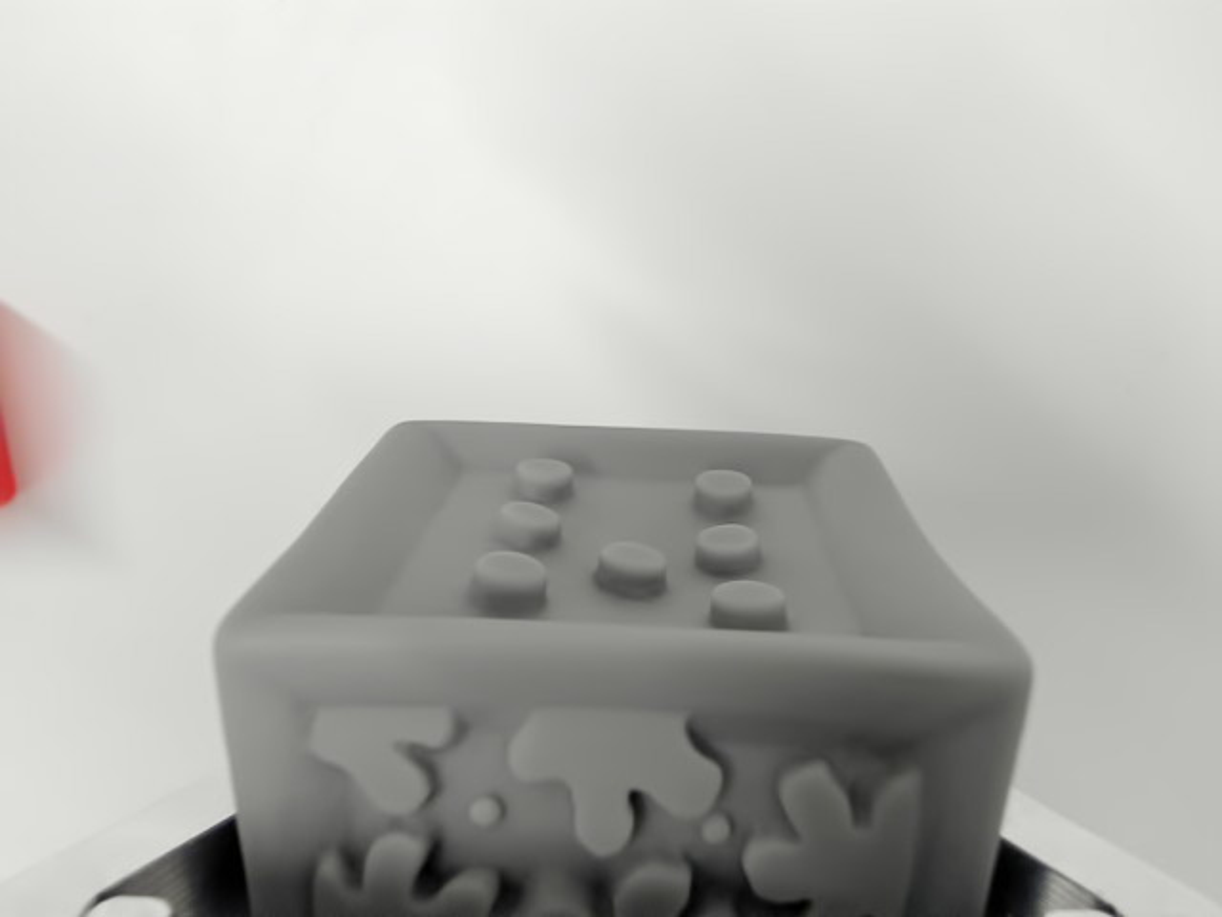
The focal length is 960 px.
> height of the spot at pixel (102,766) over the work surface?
approximately 0 mm
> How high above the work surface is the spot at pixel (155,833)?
approximately 164 mm
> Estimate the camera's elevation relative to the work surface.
approximately 235 mm
